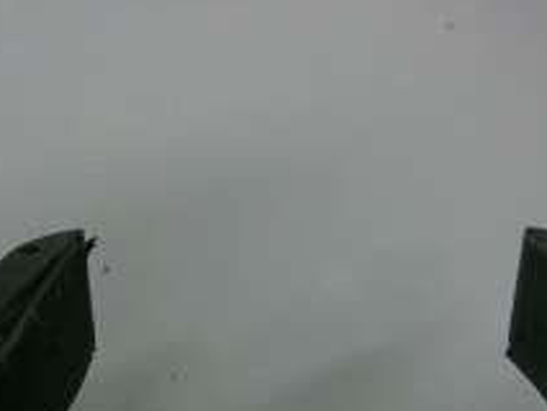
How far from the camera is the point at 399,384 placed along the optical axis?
127mm

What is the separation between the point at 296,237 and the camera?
146 mm

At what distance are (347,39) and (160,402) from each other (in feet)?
0.46

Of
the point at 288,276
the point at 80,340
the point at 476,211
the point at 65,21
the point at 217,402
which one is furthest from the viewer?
the point at 65,21

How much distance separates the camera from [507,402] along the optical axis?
12.8cm

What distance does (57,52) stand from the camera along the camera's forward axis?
0.17 meters

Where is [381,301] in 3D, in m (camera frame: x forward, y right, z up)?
(0.139, 0.027, -0.024)

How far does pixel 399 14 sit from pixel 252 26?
0.191 ft

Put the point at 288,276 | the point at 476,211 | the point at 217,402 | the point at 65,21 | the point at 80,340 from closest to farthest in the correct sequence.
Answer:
the point at 80,340
the point at 217,402
the point at 288,276
the point at 476,211
the point at 65,21

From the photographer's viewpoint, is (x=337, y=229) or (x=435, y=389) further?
(x=337, y=229)

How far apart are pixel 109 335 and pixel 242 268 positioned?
0.04m

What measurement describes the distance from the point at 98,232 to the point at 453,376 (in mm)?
92

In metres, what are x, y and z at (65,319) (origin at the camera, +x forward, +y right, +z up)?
(0.079, -0.030, -0.016)

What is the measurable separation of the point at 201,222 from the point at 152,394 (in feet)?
0.15

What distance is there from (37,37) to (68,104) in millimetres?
32

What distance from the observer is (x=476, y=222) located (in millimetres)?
159

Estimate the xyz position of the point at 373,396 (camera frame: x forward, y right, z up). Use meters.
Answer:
(0.124, 0.022, -0.043)

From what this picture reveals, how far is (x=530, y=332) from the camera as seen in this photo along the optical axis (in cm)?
8.9

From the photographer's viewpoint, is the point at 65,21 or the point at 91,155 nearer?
the point at 91,155

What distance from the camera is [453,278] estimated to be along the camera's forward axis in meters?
0.15

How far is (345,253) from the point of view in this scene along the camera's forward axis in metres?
0.15

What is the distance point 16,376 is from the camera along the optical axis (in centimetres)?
6.6

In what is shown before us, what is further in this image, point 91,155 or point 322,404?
point 91,155
